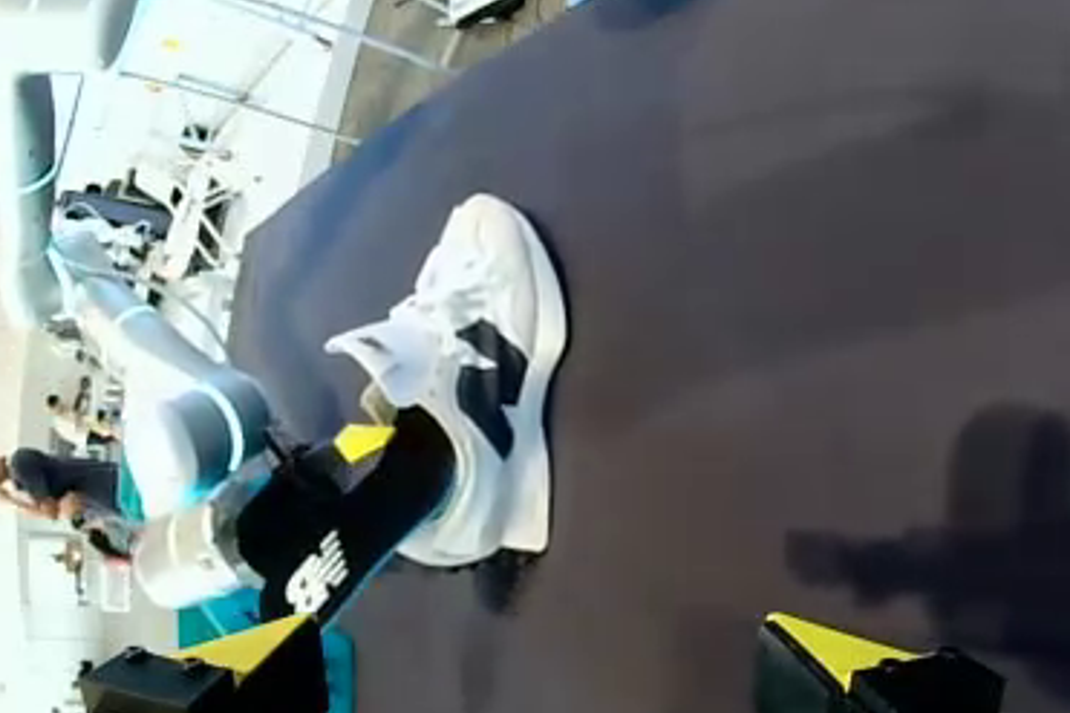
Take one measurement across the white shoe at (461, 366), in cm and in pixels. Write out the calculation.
True size ≈ 22.6 cm
Edge pixels: (424, 264), (528, 551)
Size in the image = sqrt((528 - 424)^2 + (551 - 264)^2) = 305 px
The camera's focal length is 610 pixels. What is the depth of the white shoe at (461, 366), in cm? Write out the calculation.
Depth = focal length * true size / size in the image = 610 * 22.6 / 305 = 45.2 cm
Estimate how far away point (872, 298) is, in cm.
29.7
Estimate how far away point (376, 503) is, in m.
0.375
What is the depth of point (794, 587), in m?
0.309
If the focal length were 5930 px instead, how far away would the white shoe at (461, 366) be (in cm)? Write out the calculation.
Depth = focal length * true size / size in the image = 5930 * 22.6 / 305 = 439.4 cm
